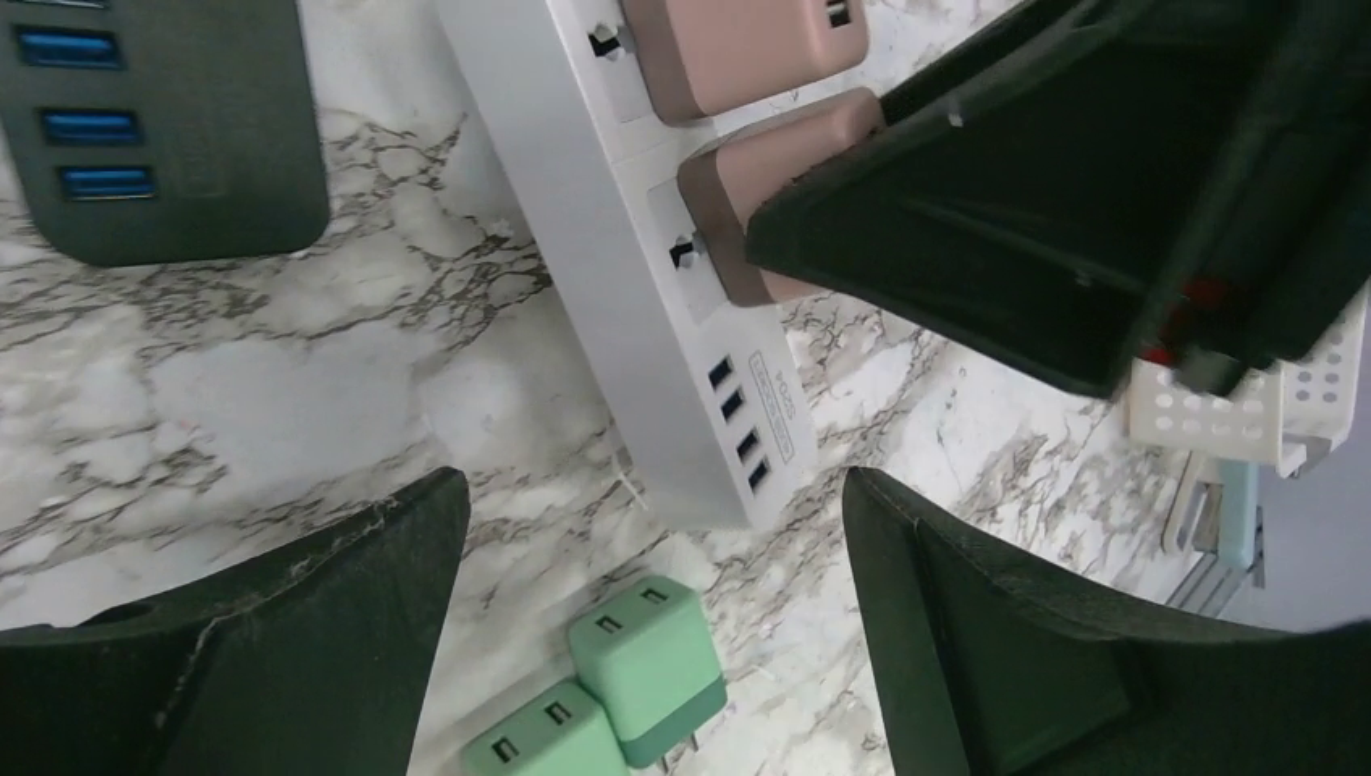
Measuring in pixels up from the bottom edge of the photo, is the white power strip at a lesser height than the green socket block @ (644, 655)? Answer: no
In a Cartesian frame with y pointing up over the image, would subtracting the y of the white power strip from the y of the green socket block @ (644, 655) give a positive or negative number? Answer: negative
